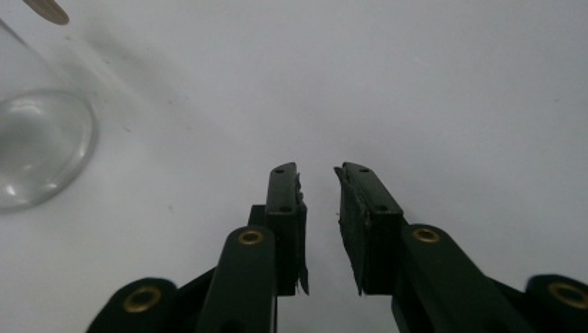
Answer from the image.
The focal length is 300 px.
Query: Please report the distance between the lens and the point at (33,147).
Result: 6.2 inches
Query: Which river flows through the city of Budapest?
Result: The Danube
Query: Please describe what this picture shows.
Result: The picture shows the two black jaws of a gripper over a plain whitish surface, with part of a clear, rounded object at the left edge and the tip of a brownish object at the top left.
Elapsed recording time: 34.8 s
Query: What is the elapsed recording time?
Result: The elapsed recording time is 34.8 s.
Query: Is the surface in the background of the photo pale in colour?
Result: Yes, the surface is pale.
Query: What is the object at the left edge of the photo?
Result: It is a clear, rounded object that appears to be made of glass or plastic and is only partly in view.
